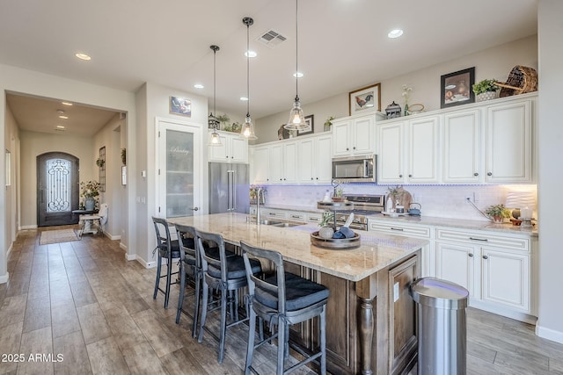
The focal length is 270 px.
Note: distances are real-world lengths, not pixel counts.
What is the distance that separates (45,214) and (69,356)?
8.77 metres

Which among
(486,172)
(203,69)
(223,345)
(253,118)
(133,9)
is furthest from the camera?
(253,118)

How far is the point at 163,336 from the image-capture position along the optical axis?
2.48 m

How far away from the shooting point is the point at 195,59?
3.63 metres

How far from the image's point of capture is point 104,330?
102 inches

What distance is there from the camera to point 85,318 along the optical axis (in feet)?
9.30

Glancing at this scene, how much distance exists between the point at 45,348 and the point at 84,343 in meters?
0.30

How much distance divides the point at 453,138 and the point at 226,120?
13.6ft

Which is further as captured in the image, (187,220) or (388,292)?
(187,220)

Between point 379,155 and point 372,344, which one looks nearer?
point 372,344

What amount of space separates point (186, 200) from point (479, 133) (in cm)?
454

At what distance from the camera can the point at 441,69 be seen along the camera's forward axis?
376 centimetres

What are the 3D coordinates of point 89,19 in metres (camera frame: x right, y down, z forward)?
(-1.96, -1.71, 2.74)

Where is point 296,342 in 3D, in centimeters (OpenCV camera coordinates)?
(12, 127, 221)

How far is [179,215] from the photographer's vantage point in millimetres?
4875

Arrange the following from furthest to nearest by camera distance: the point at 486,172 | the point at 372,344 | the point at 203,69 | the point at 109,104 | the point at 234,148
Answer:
the point at 234,148 → the point at 109,104 → the point at 203,69 → the point at 486,172 → the point at 372,344

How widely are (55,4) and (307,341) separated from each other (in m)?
3.75

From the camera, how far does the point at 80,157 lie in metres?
9.27

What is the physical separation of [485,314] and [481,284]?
311mm

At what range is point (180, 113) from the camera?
4.87 metres

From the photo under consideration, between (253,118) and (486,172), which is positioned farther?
(253,118)

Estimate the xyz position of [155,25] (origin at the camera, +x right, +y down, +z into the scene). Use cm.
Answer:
(-134, -172, 286)

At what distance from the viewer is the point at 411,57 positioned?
3561 millimetres
